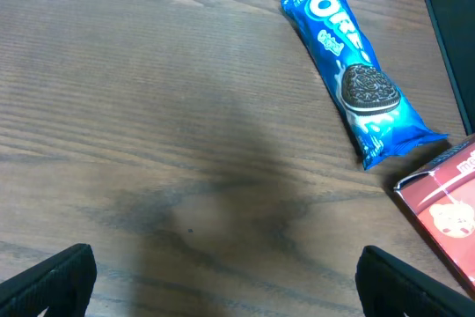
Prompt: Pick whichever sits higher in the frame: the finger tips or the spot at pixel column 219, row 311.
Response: the finger tips

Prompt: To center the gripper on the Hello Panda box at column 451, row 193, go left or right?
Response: right

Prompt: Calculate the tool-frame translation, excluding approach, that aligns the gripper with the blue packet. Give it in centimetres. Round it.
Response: 12 centimeters right and 0 centimeters up

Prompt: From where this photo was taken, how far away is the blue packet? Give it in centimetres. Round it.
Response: 20 centimeters

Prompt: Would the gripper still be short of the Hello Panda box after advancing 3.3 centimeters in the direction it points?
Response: yes

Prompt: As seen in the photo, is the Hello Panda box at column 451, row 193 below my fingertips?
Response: no

